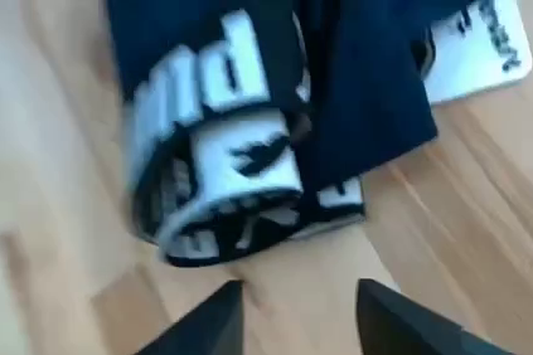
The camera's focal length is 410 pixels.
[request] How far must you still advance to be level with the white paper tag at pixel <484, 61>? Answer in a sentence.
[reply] Along the tool axis, the white paper tag at pixel <484, 61> sits beyond the tool tip by 5.1 cm.
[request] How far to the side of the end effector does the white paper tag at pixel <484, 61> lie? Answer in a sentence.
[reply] To be in line with the white paper tag at pixel <484, 61>, the fingertips should slide 6.3 cm right.
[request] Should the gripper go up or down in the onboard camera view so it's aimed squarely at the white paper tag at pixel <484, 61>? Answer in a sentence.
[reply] In the wrist camera frame, the gripper points at the white paper tag at pixel <484, 61> by going up.
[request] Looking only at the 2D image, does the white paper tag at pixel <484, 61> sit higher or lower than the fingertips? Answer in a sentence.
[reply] The white paper tag at pixel <484, 61> is higher in the 2D image.
